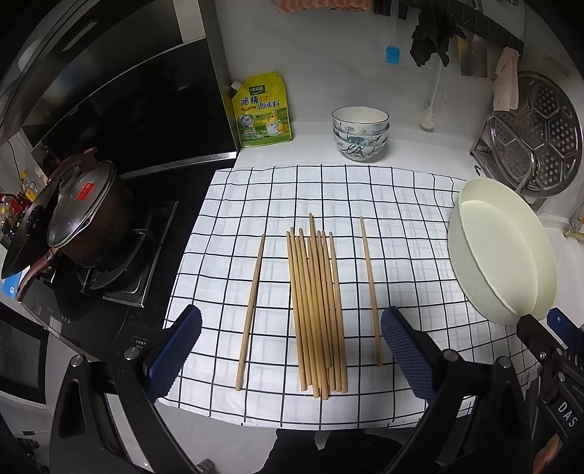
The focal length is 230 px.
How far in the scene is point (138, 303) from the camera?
1.022 feet

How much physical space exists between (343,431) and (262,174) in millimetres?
456

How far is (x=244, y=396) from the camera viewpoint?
0.23 m

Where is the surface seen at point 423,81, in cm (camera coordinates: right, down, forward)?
(31.2, -38.7, 35.1)

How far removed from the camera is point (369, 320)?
280mm

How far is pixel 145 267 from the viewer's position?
1.130 feet

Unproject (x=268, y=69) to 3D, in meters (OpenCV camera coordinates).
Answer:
(-0.051, -0.389, 0.381)

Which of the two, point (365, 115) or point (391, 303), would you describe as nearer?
point (391, 303)

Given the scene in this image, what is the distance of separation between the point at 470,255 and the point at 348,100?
0.42m

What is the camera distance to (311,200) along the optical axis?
1.301ft

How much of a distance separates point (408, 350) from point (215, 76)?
1.605ft

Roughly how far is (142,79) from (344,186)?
48.8cm

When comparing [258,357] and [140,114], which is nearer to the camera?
[258,357]

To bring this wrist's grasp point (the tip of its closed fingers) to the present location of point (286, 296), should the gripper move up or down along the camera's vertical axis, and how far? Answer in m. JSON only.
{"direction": "down", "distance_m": 0.038}

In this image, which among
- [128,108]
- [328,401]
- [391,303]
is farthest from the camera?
[128,108]

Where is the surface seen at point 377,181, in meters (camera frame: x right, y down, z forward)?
(0.168, -0.124, 0.402)

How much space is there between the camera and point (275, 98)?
43.2cm

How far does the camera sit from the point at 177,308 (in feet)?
0.98

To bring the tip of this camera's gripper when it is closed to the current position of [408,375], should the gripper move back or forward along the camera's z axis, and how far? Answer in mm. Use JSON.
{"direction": "back", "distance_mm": 57}

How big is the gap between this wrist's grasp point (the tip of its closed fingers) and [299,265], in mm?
200

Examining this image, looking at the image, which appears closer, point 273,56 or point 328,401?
point 328,401

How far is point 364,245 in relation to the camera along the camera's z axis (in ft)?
1.12

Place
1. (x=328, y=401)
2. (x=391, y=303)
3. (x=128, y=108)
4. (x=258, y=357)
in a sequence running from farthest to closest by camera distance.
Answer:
1. (x=128, y=108)
2. (x=391, y=303)
3. (x=258, y=357)
4. (x=328, y=401)

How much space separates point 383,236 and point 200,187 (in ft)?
1.25

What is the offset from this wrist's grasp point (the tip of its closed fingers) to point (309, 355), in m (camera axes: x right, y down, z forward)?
(0.023, 0.107, 0.130)

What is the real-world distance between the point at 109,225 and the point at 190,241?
0.15 meters

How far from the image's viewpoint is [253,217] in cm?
38.6
